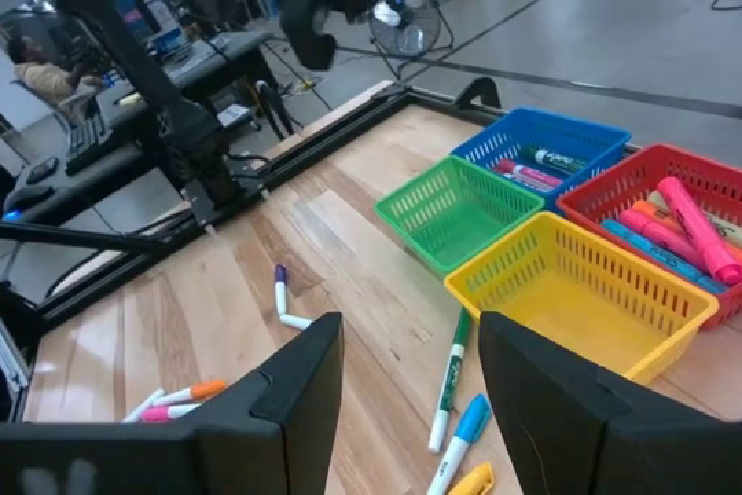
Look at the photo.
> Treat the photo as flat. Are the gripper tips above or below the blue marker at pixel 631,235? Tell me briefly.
In the photo, the gripper tips are below the blue marker at pixel 631,235.
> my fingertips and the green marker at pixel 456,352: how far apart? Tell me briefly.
The gap is 10.9 inches.
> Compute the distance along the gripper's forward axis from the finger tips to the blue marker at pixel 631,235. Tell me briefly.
Around 10.3 inches forward.
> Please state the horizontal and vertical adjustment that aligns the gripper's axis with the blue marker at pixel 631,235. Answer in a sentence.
It's 8.4 inches right and 2.6 inches down in the gripper's frame.
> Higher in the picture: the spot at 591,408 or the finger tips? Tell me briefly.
In the picture, the finger tips appear higher than the spot at 591,408.
